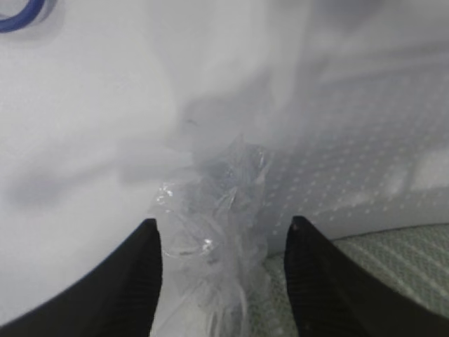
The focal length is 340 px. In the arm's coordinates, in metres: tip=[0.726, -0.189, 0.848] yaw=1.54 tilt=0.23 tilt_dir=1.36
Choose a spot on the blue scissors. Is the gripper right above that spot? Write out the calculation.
Blue scissors: at (21, 20)
Spot straight below the gripper: (199, 167)
Error right in the image ≈ -0.061 m
Error up in the image ≈ 0.064 m
Image right, in the arm's axes = (cos(yaw), sin(yaw)) = (cos(1.54), sin(1.54)) = (0.031, 1.000)
Image up, in the arm's axes = (-sin(yaw), cos(yaw)) = (-1.000, 0.031)
Move = error right × image right + error up × image up = -0.061 × (0.031, 1.000) + 0.064 × (-1.000, 0.031) = (-0.066, -0.059) m
Goal = tip + move = (0.726, -0.189) + (-0.066, -0.059) = (0.660, -0.248) m
Distance to move = √((-0.066)² + (-0.059)²) = 0.089 m
Lined up (within 0.02 m)? 0.089 ≥ 0.02, so no
